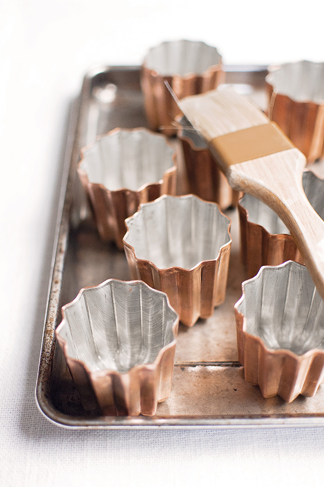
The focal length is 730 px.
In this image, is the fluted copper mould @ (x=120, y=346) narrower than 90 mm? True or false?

True.

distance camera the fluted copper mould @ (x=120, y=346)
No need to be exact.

About 353 mm.

